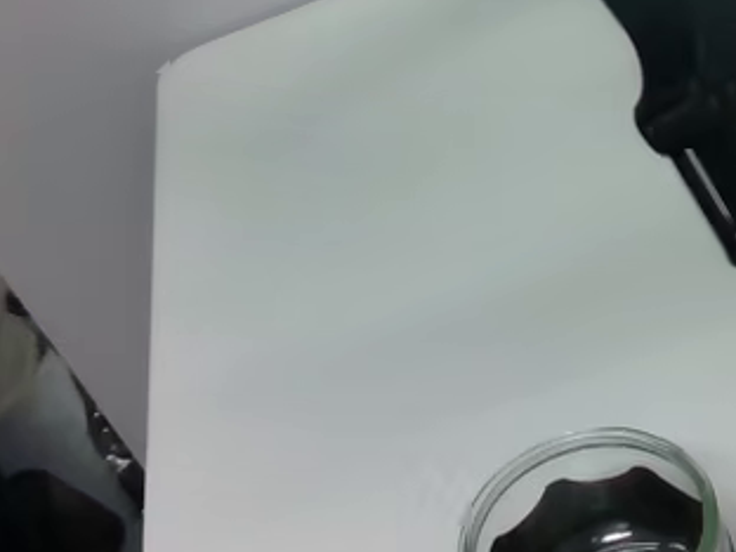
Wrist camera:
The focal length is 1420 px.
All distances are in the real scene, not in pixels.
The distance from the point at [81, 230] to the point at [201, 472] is 37 centimetres.
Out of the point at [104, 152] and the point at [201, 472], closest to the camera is the point at [201, 472].
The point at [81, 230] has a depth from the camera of 90 centimetres.
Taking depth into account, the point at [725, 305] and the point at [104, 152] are 46 centimetres apart.
